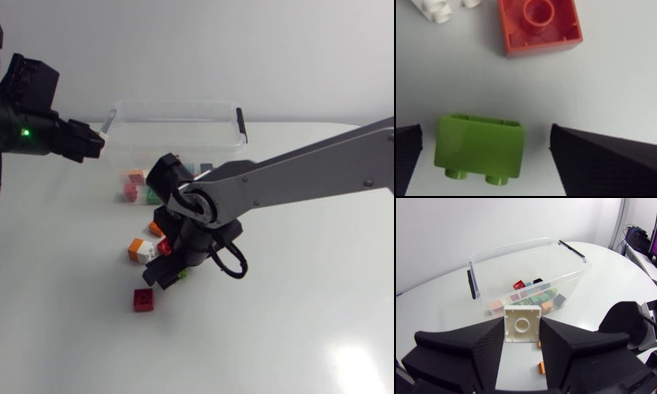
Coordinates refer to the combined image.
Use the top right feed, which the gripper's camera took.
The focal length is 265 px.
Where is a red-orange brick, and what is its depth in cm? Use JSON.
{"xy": [538, 14], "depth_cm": 11.6}
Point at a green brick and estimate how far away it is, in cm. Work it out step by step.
Pixel: (476, 155)
Endpoints: (436, 143), (522, 155)
Span in pixels = √((522 − 436)² + (155 − 143)²) = 87 px
Actual span ≈ 3.1 cm
Depth = focal length × actual span ÷ span in pixels = 265 × 3.1 ÷ 87 = 9.4 cm
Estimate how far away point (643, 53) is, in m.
0.122
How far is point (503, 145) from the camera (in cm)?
9.0
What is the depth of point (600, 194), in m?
0.065
